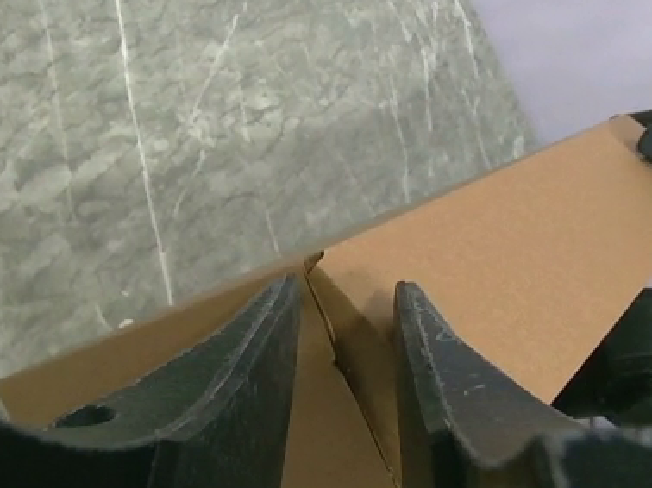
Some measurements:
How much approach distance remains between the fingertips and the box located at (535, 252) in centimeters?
4.1 cm

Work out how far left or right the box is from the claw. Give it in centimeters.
Right: 5.6 cm

